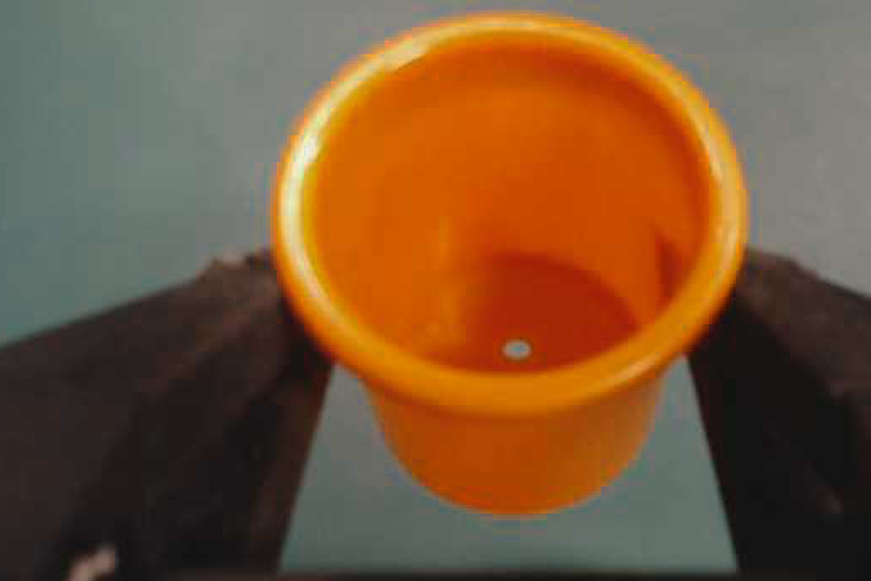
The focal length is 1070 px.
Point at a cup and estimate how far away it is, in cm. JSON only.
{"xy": [510, 195], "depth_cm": 14.7}
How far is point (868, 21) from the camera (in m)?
0.237
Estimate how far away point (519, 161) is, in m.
0.142
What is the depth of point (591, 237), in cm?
14.9
